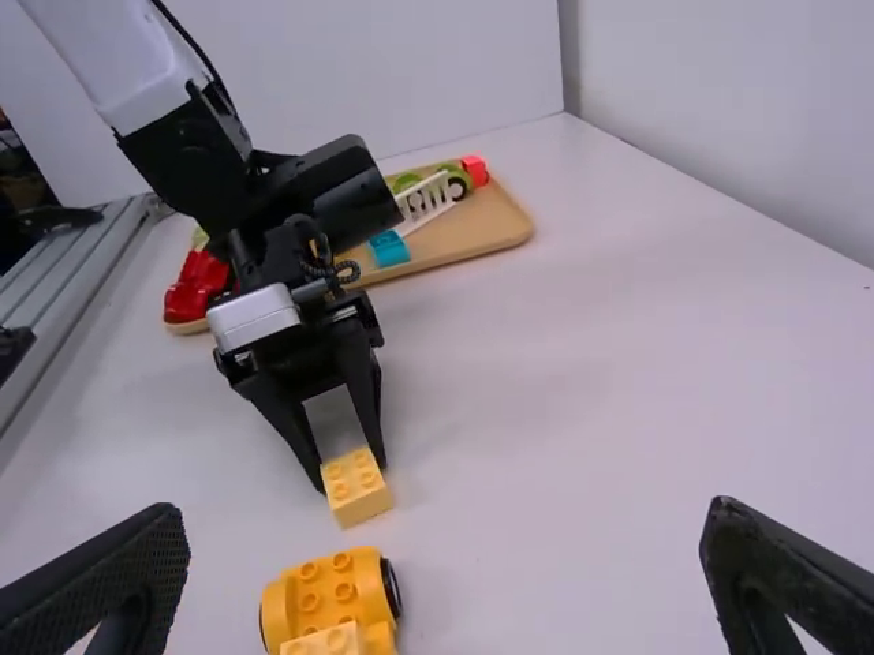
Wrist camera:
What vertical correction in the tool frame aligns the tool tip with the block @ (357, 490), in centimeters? You'd move 13.6 centimeters down.
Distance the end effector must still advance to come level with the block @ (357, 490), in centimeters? Approx. 16.0 centimeters.
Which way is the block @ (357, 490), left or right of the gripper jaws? Left, as far as I can tell.
